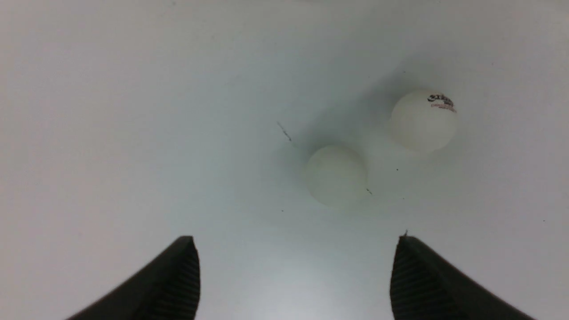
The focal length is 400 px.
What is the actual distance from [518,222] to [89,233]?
1.012 ft

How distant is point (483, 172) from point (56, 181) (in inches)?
12.62

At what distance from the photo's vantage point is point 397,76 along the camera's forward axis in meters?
0.29

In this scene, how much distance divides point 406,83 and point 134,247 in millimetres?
236

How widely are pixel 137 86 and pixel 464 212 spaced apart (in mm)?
264

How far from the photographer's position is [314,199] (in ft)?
0.95

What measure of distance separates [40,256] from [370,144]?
265 millimetres

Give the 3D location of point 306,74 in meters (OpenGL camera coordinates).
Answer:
(0.015, 0.069, -0.306)

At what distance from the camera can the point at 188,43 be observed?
0.32m

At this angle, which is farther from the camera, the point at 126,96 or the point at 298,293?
the point at 126,96

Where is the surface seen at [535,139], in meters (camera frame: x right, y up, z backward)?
(0.170, 0.017, -0.275)

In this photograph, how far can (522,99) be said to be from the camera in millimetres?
280

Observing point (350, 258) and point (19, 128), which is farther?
point (19, 128)

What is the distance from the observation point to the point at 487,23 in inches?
11.53

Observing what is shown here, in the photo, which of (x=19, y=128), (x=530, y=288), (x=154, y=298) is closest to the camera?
(x=154, y=298)

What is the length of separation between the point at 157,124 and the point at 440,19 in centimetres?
22.9

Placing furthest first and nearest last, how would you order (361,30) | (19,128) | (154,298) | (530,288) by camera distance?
(19,128) → (361,30) → (530,288) → (154,298)

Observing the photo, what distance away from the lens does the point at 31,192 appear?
1.055ft

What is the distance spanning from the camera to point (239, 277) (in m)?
0.29

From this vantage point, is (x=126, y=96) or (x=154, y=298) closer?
(x=154, y=298)

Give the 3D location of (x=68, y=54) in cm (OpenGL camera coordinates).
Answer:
(-18.4, 9.3, -33.9)

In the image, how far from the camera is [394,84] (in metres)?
0.29

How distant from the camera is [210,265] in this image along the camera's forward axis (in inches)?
11.49
